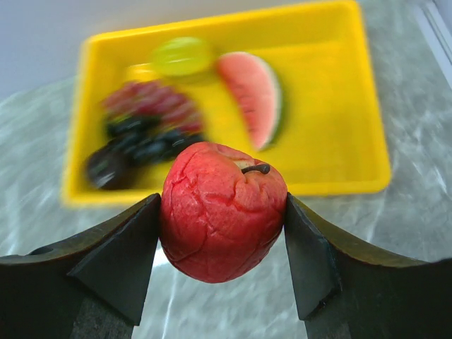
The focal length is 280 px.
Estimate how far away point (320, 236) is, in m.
0.089
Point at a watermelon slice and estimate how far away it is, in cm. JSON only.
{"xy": [250, 95], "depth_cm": 36.4}
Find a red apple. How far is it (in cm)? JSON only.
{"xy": [212, 219], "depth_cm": 11.4}
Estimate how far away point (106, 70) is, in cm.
41.2
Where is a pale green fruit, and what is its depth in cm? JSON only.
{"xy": [182, 55], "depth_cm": 38.3}
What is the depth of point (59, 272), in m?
0.062
